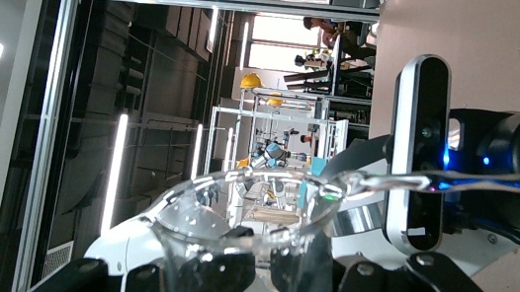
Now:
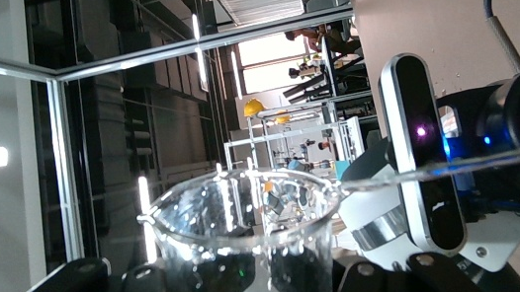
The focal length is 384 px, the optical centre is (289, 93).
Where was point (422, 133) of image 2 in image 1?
moved
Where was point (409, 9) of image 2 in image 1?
[438, 30]
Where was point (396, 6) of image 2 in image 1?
[425, 24]
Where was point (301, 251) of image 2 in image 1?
moved
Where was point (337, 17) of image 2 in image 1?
[361, 18]
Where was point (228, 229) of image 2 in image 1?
moved
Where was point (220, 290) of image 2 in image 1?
on the gripper
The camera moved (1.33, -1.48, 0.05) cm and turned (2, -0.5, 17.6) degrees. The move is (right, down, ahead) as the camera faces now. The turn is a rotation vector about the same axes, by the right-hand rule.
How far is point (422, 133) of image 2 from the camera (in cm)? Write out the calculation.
In image 1: it moved, so can't triangulate
Depth ≈ 18.4 cm
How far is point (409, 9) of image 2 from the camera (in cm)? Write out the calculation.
In image 1: (438, 30)
Lens distortion: small
With the camera's turn undone = (438, 30) rotated by (-2, 0.5, -17.6) degrees = (417, 1)
Disparity in x = 417 - 409 = 8 px, too small to triangulate
Depth ≈ 70.5 cm
